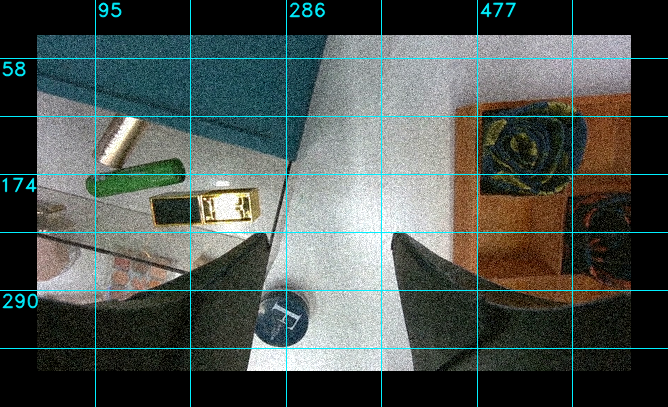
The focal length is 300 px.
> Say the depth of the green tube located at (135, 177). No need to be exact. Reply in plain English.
Estimated at 22 centimetres.
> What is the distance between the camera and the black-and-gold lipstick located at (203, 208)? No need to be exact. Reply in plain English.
Looks like 22 centimetres.
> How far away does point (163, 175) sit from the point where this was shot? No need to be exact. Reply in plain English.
Maybe 22 centimetres.
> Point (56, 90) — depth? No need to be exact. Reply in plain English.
Looks like 15 centimetres.
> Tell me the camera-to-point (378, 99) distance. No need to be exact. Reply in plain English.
Around 31 centimetres.
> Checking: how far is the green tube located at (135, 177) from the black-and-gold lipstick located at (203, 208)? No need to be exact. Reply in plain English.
approx 5 centimetres
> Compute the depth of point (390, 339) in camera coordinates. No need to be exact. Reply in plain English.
About 37 centimetres from the camera.
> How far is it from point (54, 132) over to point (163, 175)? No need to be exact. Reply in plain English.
It comes to 21 centimetres.
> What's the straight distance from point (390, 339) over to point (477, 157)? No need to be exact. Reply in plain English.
They're about 24 centimetres apart.
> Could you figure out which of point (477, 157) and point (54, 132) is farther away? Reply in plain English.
Point (54, 132) is the farther one.
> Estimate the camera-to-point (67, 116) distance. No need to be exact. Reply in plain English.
Its depth is about 32 centimetres.
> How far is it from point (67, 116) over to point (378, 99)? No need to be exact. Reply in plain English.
My estimate is 33 centimetres.
